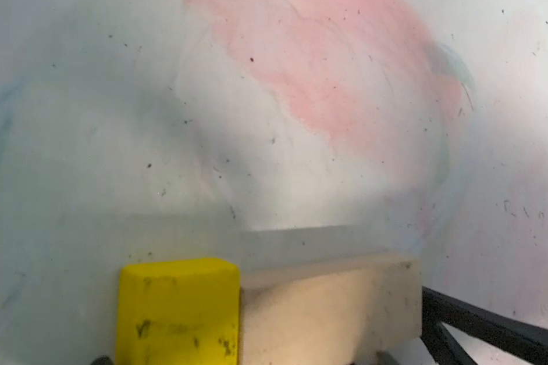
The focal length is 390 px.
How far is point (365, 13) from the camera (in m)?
0.161
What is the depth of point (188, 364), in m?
0.096
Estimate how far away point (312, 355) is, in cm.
12.1
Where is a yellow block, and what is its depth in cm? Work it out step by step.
Position in the image: (179, 298)
Edges: (115, 358), (237, 362)
Apparent size = sqrt((237 - 115)^2 + (362 - 358)^2) = 122 px
Actual size: about 3.1 cm
Distance = focal length * actual size / apparent size = 390 * 3.1 / 122 = 9.9 cm
